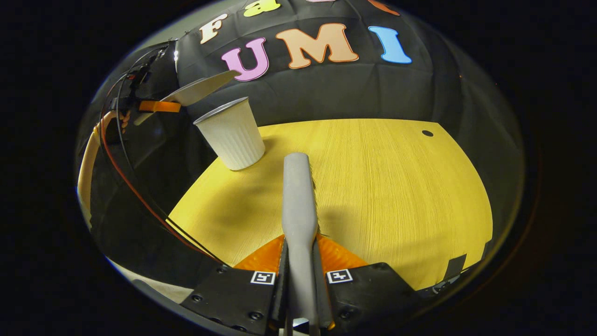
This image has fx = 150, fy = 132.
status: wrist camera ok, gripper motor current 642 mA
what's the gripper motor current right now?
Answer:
642 mA
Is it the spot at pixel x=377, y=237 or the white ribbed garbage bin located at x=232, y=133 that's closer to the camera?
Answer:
spot at pixel x=377, y=237
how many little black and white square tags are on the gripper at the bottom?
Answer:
there are two of them.
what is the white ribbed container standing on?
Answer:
it's standing on the yellowish wooden table.
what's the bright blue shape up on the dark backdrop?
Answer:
it's a letter i.
